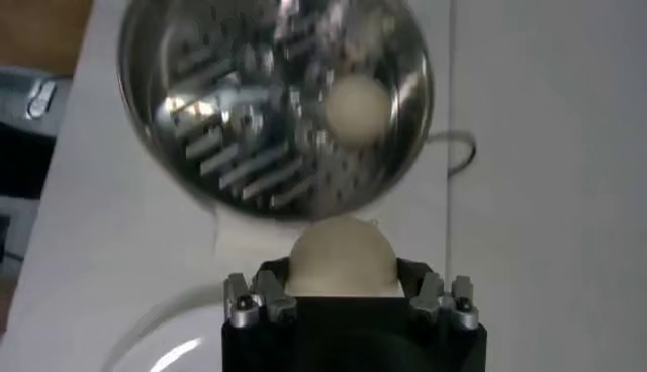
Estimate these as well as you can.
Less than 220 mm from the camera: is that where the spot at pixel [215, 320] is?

No.

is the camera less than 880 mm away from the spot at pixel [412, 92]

Yes.

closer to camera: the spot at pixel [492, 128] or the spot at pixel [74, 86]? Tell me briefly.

The spot at pixel [74, 86] is nearer.

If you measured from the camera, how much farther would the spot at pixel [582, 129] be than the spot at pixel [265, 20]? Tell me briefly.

317 mm.

